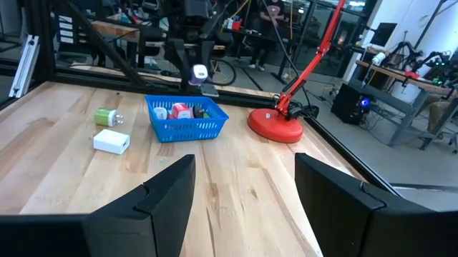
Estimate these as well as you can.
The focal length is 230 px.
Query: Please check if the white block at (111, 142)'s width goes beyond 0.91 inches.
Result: yes
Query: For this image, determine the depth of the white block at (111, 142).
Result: 15 inches
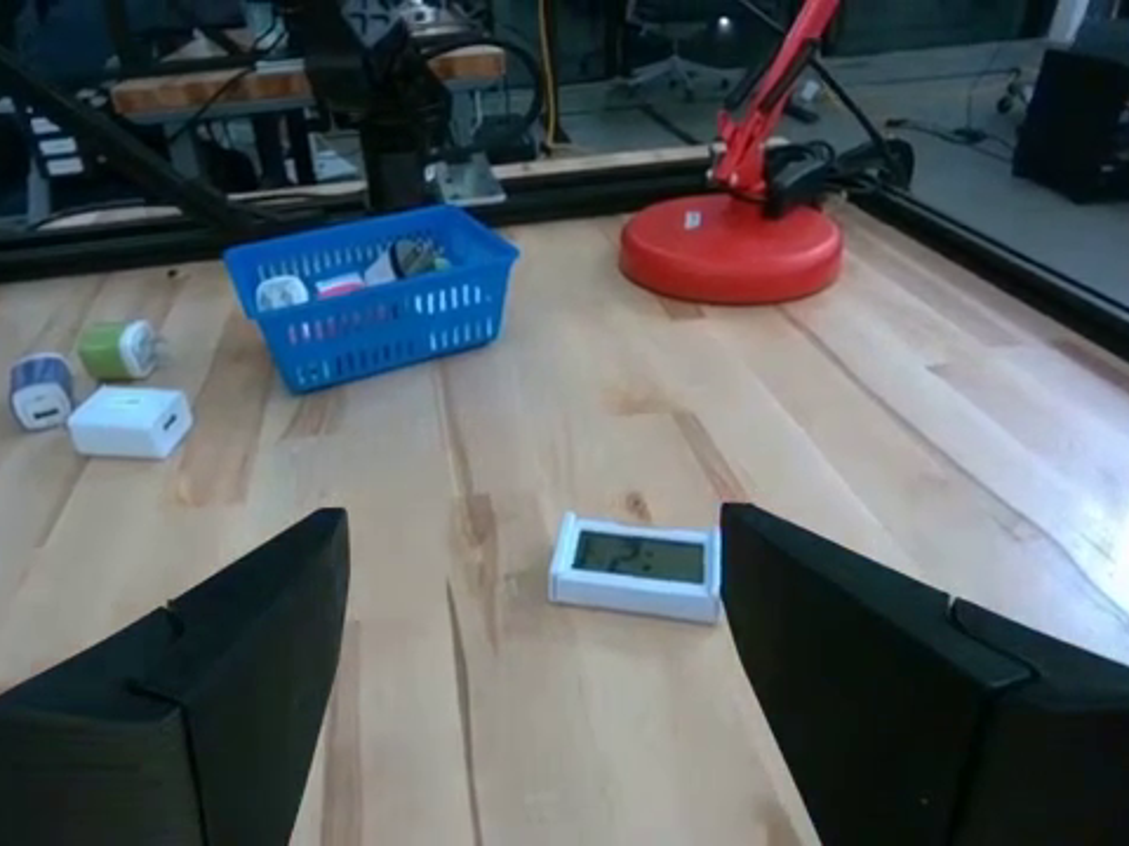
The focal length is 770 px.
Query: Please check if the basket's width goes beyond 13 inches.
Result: no
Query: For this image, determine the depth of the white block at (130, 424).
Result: 15 inches
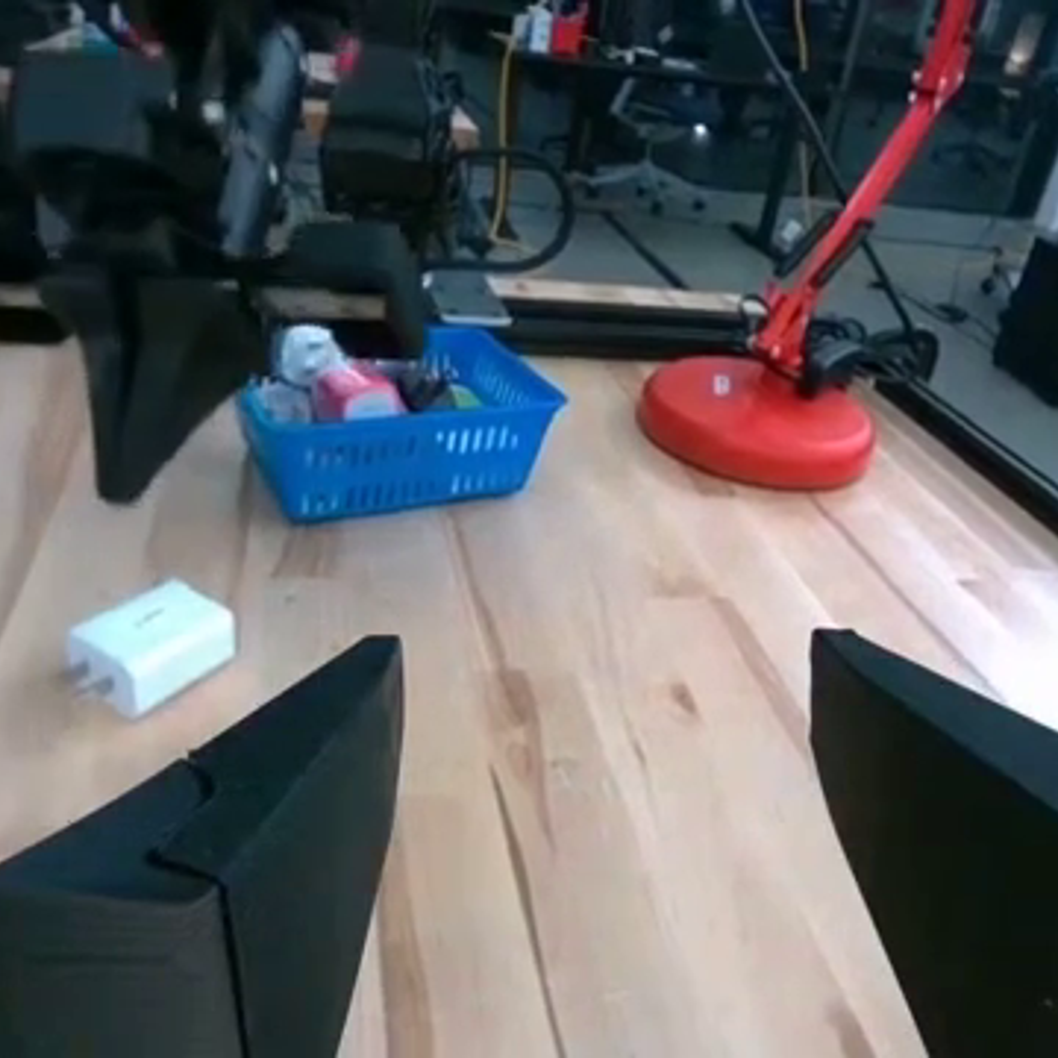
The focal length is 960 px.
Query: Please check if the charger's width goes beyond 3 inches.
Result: no
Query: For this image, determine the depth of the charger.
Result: 13 inches
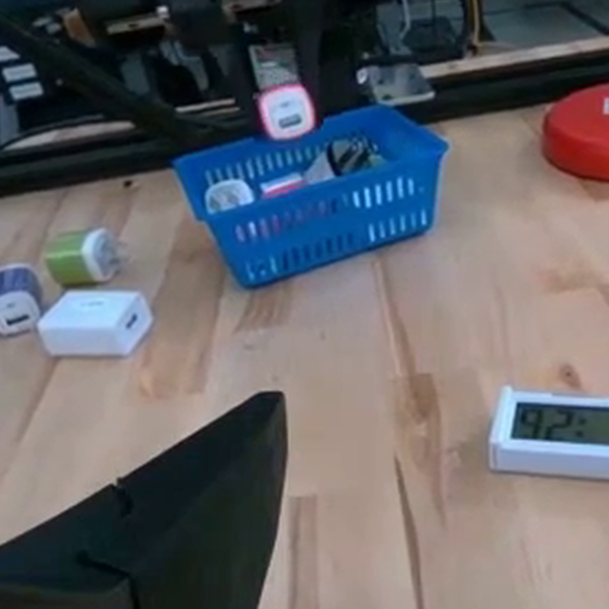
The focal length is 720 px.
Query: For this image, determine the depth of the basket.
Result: 17 inches
